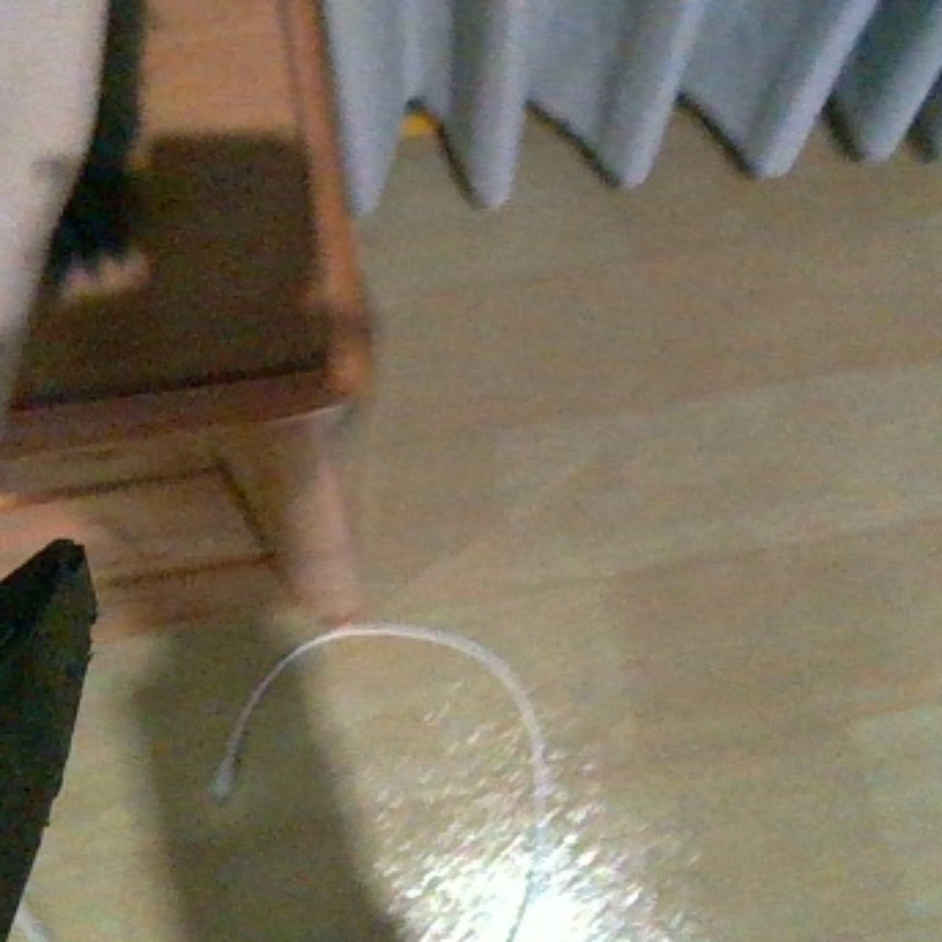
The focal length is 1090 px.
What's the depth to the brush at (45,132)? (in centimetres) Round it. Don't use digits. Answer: thirty-one centimetres
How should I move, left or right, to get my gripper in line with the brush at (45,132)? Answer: left
